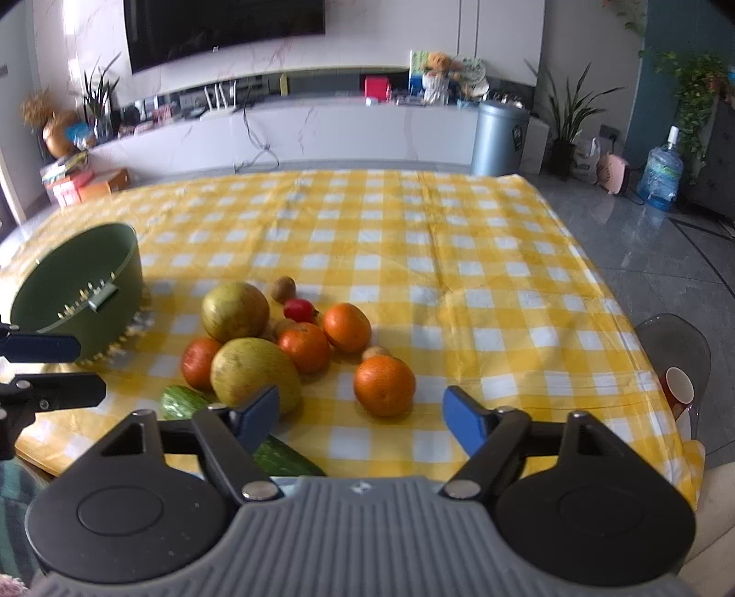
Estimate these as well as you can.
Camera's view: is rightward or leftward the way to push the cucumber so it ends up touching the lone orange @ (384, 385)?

rightward

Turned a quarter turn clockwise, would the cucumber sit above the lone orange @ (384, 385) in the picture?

yes

